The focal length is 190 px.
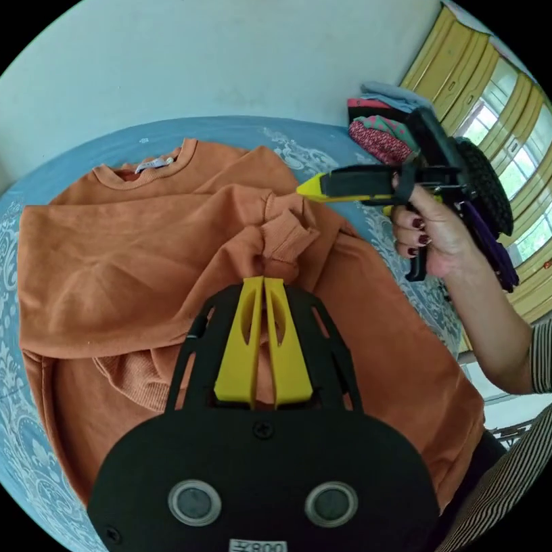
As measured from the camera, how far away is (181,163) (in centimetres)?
31.8

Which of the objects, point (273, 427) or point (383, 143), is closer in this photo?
point (273, 427)

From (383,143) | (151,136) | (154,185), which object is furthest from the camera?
(383,143)

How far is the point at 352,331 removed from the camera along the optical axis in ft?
0.815

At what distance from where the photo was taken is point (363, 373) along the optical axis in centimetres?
22.1

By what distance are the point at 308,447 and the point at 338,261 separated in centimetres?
28.4

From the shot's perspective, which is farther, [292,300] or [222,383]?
[292,300]

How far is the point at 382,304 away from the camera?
0.939 ft

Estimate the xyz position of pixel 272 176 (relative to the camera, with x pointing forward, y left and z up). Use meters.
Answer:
(0.342, 0.004, 0.193)

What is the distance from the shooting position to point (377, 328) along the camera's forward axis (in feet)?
0.861

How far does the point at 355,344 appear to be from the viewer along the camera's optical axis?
0.240 m

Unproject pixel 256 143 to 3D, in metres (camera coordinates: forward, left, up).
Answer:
(0.464, 0.049, 0.374)

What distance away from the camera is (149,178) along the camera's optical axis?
27.7 centimetres

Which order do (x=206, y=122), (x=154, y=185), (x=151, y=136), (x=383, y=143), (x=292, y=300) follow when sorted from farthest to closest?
(x=383, y=143) → (x=206, y=122) → (x=151, y=136) → (x=154, y=185) → (x=292, y=300)

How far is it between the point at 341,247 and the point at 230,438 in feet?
1.025

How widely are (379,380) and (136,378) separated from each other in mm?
301

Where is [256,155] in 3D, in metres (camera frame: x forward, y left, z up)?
(0.358, 0.038, 0.257)

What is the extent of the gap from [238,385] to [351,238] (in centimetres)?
31.5

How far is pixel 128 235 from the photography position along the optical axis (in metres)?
0.213

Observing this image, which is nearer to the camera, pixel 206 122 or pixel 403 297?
pixel 403 297

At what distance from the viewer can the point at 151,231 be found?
0.218m

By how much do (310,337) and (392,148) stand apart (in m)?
1.106

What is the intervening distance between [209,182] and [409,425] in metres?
0.518
